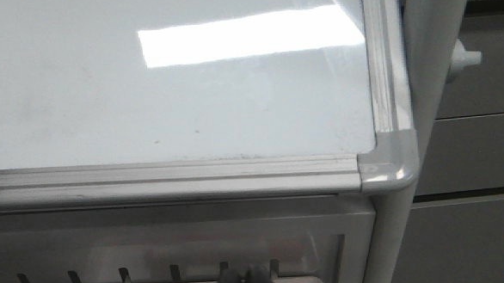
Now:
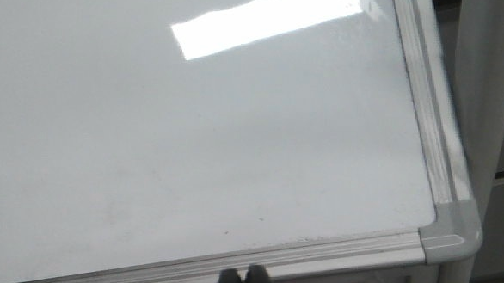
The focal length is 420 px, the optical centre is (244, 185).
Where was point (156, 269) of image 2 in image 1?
[71, 173]
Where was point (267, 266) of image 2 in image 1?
[197, 179]
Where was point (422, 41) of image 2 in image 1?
out of view
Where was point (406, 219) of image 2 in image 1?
[346, 145]
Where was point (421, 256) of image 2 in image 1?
[357, 182]
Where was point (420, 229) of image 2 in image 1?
[358, 155]
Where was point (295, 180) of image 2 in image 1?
[238, 96]
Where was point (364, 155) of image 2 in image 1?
[311, 78]
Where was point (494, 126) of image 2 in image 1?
[439, 54]
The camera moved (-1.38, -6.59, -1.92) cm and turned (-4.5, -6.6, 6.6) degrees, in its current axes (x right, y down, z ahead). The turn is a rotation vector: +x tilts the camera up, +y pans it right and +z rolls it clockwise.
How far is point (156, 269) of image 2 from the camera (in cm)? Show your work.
Match in image 1: (71, 173)
Lens distortion: small
Without the rotation = (71, 173) rotated by (4.5, 6.6, -6.6) degrees = (123, 158)
Parallax in y = 158 - 269 = -111 px
Pixels from centre = 158 - 185 = -27 px
Depth = (focal length × move down - pixels from centre × move ahead) / parallax = (420 × (-6.59) - (-27) × (-1.92)) / (-111) = (-2767.8 - 51.84) / (-111) = -2819.64 / (-111) = 25.4 cm
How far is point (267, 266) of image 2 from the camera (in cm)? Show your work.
Match in image 1: (197, 179)
Lens distortion: small
Without the rotation = (197, 179) rotated by (4.5, 6.6, -6.6) degrees = (243, 149)
Parallax in y = 149 - 266 = -117 px
Pixels from centre = 149 - 185 = -36 px
Depth = (focal length × move down - pixels from centre × move ahead) / parallax = (420 × (-6.59) - (-36) × (-1.92)) / (-117) = (-2767.8 - 69.12) / (-117) = -2836.92 / (-117) = 24.2 cm
